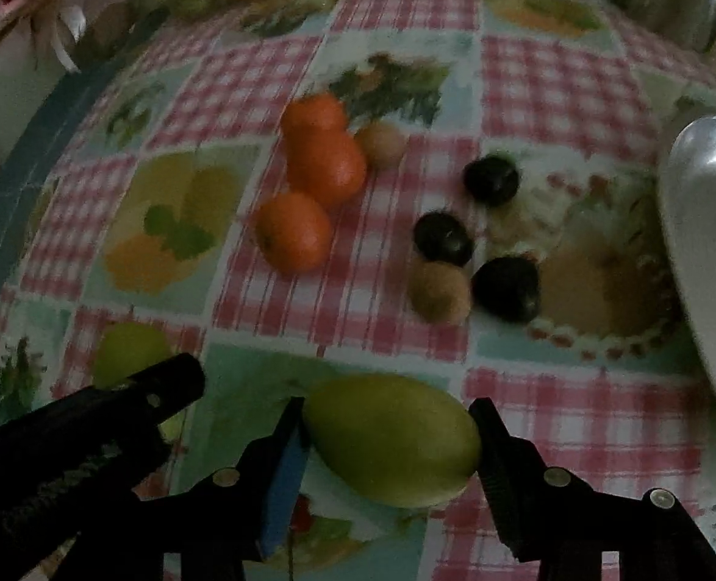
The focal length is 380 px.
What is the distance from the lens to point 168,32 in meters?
0.353

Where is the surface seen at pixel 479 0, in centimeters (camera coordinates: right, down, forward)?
(10.1, -26.4, 24.9)

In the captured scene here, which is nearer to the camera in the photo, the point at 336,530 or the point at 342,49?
the point at 336,530

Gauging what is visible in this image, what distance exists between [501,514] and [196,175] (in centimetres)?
24.3

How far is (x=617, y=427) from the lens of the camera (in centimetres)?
12.3

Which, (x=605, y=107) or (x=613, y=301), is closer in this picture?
(x=613, y=301)

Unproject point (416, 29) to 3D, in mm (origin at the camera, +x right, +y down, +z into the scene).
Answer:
(41, -208, 242)

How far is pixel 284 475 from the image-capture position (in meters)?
0.085

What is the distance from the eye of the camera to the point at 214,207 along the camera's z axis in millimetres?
207

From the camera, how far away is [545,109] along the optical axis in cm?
19.0

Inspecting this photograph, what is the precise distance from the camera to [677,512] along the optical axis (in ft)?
0.157

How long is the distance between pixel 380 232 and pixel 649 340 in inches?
5.50

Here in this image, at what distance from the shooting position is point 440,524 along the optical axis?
0.402ft

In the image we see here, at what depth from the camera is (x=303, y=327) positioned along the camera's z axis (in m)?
0.168

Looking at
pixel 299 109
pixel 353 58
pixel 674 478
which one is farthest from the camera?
pixel 353 58

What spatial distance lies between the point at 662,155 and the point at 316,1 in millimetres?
337

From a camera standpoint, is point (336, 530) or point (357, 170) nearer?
point (336, 530)

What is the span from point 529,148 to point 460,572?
0.689ft

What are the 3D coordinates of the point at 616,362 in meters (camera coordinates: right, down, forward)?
(0.112, 0.031, 0.133)

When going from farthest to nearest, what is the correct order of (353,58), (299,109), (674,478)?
1. (353,58)
2. (299,109)
3. (674,478)

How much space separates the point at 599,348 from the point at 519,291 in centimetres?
4.9

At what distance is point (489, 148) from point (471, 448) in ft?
0.519

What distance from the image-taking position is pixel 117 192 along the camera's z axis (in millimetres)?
240
